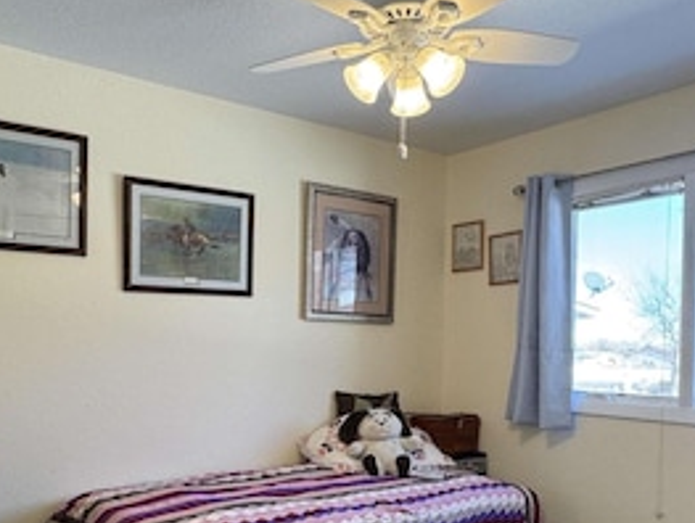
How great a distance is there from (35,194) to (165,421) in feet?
3.77

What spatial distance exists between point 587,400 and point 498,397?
0.55 m

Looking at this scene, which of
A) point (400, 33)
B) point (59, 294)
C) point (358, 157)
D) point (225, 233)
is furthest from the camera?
point (358, 157)

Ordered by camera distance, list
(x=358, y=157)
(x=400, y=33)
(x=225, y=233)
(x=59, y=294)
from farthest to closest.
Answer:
(x=358, y=157), (x=225, y=233), (x=59, y=294), (x=400, y=33)

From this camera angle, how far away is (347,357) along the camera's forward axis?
377 centimetres

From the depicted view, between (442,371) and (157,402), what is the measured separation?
6.20ft

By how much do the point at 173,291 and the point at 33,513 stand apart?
1157mm

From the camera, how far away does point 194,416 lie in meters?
3.16

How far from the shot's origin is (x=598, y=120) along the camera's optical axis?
3.57 m

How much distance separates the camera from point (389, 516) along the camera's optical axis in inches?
100

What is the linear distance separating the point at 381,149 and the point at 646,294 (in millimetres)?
1643

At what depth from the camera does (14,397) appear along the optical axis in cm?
266

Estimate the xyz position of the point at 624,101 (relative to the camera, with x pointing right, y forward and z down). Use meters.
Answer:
(1.30, 3.43, -0.72)

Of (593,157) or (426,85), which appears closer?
(426,85)

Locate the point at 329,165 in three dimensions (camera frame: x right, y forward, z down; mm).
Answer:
(-116, 3809, -491)

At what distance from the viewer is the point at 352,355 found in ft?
12.5

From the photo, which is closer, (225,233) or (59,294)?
(59,294)

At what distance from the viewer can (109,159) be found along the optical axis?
3.03 m

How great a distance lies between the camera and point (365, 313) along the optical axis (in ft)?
12.7

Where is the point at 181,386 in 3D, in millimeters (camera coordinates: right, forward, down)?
(-808, 3127, 621)

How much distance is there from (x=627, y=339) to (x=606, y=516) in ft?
2.88

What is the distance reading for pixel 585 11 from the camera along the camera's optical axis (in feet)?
8.33

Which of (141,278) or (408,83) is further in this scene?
(141,278)
